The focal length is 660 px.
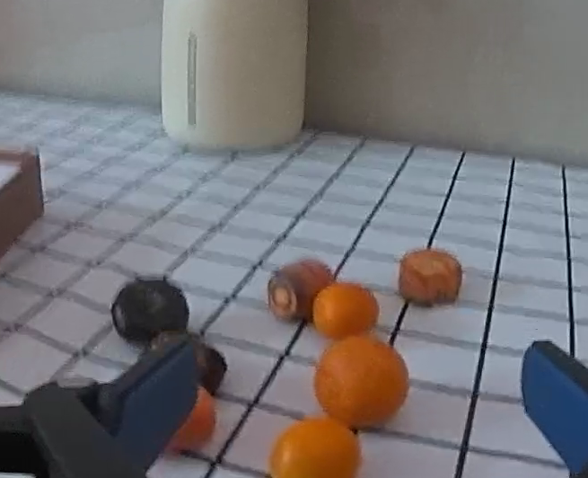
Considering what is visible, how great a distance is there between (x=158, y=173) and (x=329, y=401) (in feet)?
1.059

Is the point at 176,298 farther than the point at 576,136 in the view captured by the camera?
No

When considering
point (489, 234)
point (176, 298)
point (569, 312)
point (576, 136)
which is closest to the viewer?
point (176, 298)

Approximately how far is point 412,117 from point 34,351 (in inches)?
16.93

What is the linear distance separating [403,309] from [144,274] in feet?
0.506

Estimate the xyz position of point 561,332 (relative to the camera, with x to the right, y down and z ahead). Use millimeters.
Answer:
(145, 53, 344)

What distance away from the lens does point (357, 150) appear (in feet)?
1.978

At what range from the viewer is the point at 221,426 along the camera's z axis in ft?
0.922

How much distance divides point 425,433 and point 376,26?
1.425 ft

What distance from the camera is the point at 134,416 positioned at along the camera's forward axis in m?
0.105

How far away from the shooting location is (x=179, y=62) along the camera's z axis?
22.09 inches

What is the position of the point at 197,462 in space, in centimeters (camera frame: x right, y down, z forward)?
(-4.0, 9.0, 26.0)

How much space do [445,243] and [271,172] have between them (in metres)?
0.173

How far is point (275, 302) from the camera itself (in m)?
0.353

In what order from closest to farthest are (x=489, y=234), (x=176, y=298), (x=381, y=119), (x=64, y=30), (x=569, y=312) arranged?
(x=176, y=298), (x=569, y=312), (x=489, y=234), (x=381, y=119), (x=64, y=30)

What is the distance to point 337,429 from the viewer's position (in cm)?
24.2

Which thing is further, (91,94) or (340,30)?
(91,94)

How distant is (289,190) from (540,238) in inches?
7.59

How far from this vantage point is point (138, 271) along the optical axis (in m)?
0.401

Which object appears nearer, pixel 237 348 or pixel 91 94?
pixel 237 348

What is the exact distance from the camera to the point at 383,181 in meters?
0.537

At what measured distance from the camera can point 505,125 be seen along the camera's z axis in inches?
23.59

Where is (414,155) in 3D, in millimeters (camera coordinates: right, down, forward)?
(108, -74, 593)
